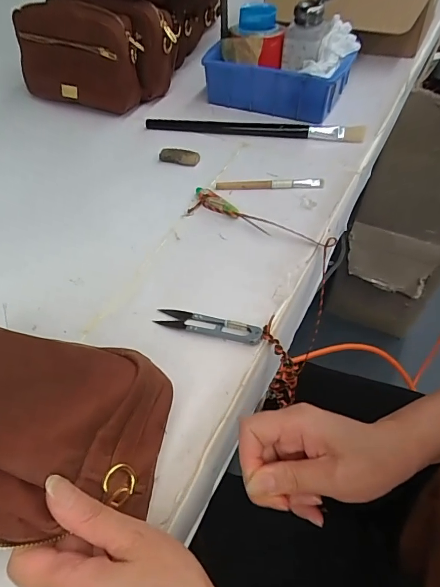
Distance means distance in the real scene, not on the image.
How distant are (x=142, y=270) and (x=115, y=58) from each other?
350 mm

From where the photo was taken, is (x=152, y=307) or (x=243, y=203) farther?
(x=243, y=203)

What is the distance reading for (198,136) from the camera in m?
0.586

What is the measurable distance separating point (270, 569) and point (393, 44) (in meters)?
0.815

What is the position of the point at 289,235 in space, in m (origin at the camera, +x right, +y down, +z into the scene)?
(0.076, -0.063, 0.453)

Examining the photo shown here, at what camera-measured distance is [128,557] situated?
0.209 m

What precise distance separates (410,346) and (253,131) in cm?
98.4

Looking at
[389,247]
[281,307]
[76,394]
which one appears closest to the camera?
[76,394]

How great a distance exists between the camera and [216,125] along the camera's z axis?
0.595 m

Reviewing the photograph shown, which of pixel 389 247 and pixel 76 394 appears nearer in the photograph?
pixel 76 394

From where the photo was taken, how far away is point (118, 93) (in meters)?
0.665

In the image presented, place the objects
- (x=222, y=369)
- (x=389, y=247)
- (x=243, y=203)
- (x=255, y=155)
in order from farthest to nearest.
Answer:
1. (x=389, y=247)
2. (x=255, y=155)
3. (x=243, y=203)
4. (x=222, y=369)

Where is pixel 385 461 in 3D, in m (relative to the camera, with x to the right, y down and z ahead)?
(0.111, 0.114, 0.268)

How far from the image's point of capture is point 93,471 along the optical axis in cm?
24.1

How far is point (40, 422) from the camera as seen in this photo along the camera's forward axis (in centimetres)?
23.1

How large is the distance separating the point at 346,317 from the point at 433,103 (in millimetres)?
649

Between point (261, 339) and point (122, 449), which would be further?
point (261, 339)

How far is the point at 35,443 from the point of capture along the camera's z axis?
224mm

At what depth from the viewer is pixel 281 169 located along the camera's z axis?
1.738 ft

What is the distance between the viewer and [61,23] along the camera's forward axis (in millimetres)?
602

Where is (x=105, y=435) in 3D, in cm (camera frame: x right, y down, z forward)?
(-7.2, 8.9, 24.5)

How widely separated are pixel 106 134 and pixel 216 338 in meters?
0.420

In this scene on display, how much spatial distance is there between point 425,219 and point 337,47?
487 mm
